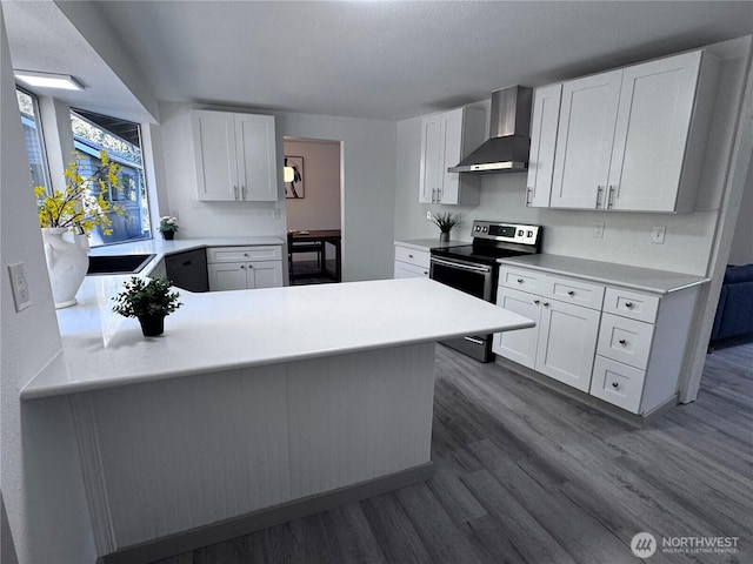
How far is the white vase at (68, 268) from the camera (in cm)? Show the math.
Edges: (62, 227), (74, 305)
Actual size ≈ 34.5 cm
Size in pixels = √((74 - 62)² + (305 - 227)²) = 79 px
Focal length ≈ 380 px
Distance from the camera = focal length · actual size / size in pixels = 380 · 34.5 / 79 = 165.9 cm
